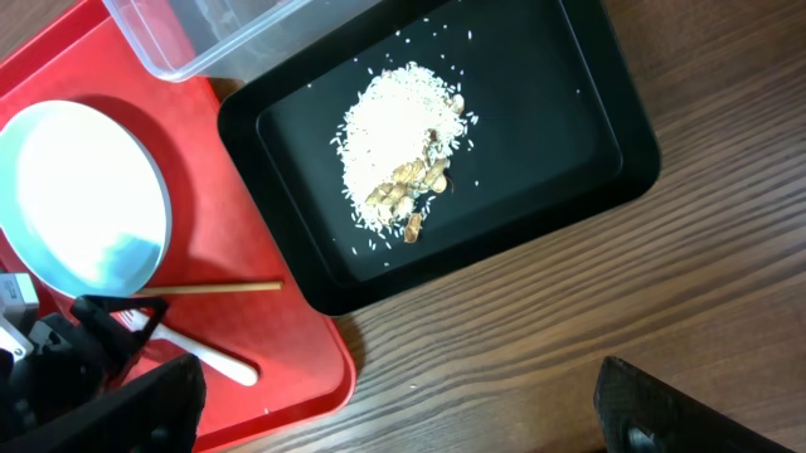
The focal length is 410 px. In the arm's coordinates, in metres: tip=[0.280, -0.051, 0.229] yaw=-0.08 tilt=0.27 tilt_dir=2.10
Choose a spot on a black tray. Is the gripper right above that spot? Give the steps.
Black tray: at (561, 162)
Where the gripper would land: (447, 209)
Gap right in the image: about 0.082 m
Gap up in the image: about 0.038 m
Image right, in the arm's axes = (cos(yaw), sin(yaw)) = (cos(-0.08), sin(-0.08)) = (0.997, -0.080)
Image up, in the arm's axes = (-sin(yaw), cos(yaw)) = (0.080, 0.997)
Move = gap right * image right + gap up * image up = 0.082 * (0.997, -0.080) + 0.038 * (0.080, 0.997) = (0.085, 0.031) m
Target = tip + move = (0.280, -0.051) + (0.085, 0.031) = (0.365, -0.020) m
Length of the move = sqrt(0.085^2 + 0.031^2) = 0.090 m
Lined up (within 0.02 m)? 0.090 >= 0.02, so no
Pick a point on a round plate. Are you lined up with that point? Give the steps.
Round plate: at (85, 203)
Where the gripper would land: (447, 209)
Gap right in the image: about -0.342 m
Gap up in the image: about -0.007 m
Image right, in the arm's axes = (cos(yaw), sin(yaw)) = (cos(-0.08), sin(-0.08)) = (0.997, -0.080)
Image up, in the arm's axes = (-sin(yaw), cos(yaw)) = (0.080, 0.997)
Move = gap right * image right + gap up * image up = -0.342 * (0.997, -0.080) + (-0.007) * (0.080, 0.997) = (-0.342, 0.020) m
Target = tip + move = (0.280, -0.051) + (-0.342, 0.020) = (-0.062, -0.031) m
Length of the move = sqrt((-0.342)^2 + 0.020^2) = 0.343 m
Lined up (within 0.02 m)? 0.343 >= 0.02, so no
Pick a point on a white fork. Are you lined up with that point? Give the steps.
White fork: at (231, 366)
Where the gripper would land: (447, 209)
Gap right in the image: about -0.200 m
Gap up in the image: about -0.160 m
Image right, in the arm's axes = (cos(yaw), sin(yaw)) = (cos(-0.08), sin(-0.08)) = (0.997, -0.080)
Image up, in the arm's axes = (-sin(yaw), cos(yaw)) = (0.080, 0.997)
Move = gap right * image right + gap up * image up = -0.200 * (0.997, -0.080) + (-0.160) * (0.080, 0.997) = (-0.212, -0.144) m
Target = tip + move = (0.280, -0.051) + (-0.212, -0.144) = (0.068, -0.195) m
Length of the move = sqrt((-0.212)^2 + (-0.144)^2) = 0.256 m
Lined up (within 0.02 m)? 0.256 >= 0.02, so no
